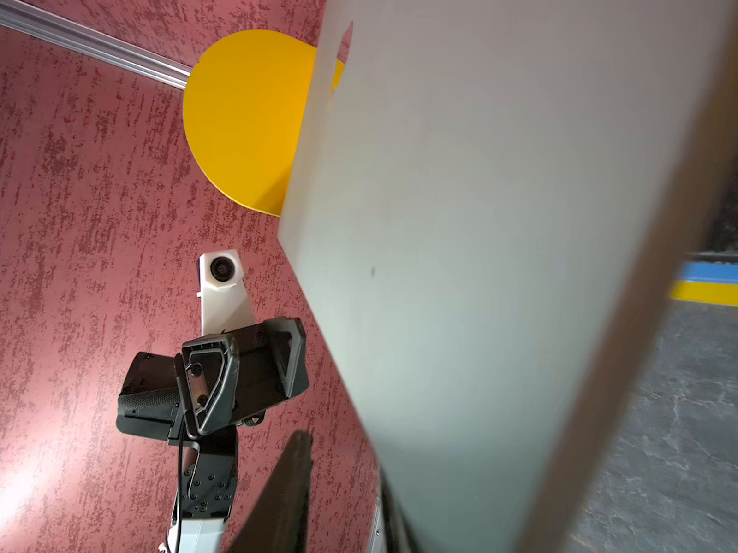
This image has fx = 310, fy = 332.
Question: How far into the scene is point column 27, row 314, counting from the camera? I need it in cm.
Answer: approximately 51 cm

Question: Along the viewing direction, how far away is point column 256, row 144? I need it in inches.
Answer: approximately 14 in

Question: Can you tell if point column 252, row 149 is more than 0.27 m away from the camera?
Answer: yes

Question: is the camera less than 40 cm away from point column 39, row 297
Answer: no

